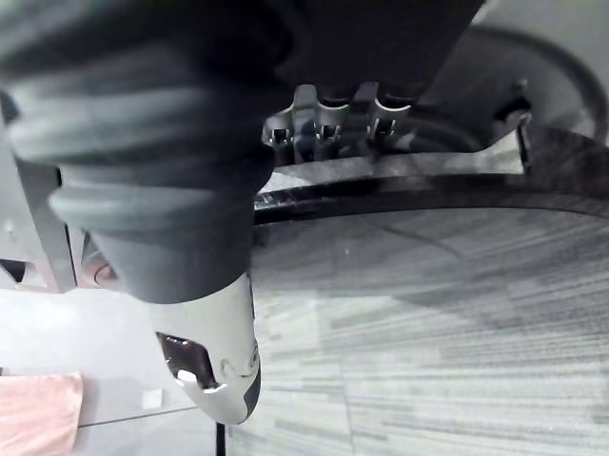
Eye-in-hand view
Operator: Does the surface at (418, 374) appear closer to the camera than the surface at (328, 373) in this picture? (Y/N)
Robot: Y
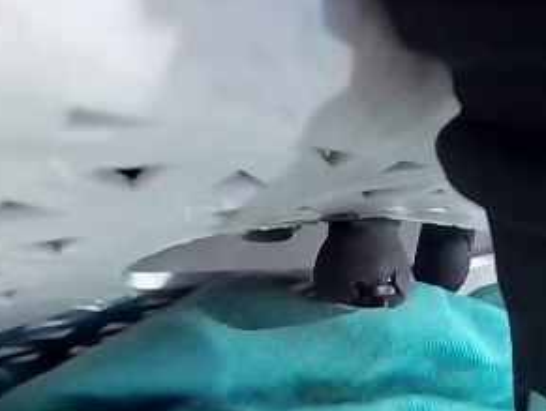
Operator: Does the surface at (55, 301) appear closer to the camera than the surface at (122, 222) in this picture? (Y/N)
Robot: N
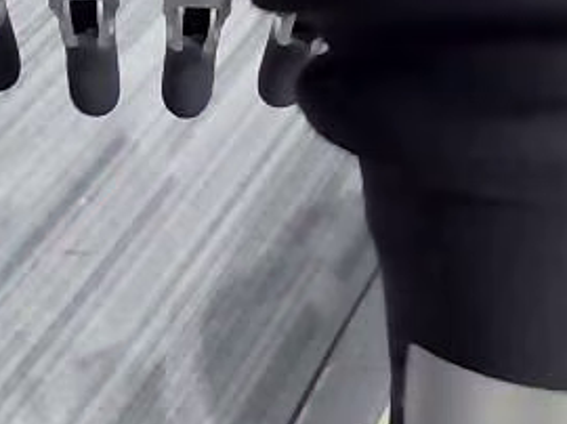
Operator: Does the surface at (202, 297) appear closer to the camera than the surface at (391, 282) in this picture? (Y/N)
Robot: N
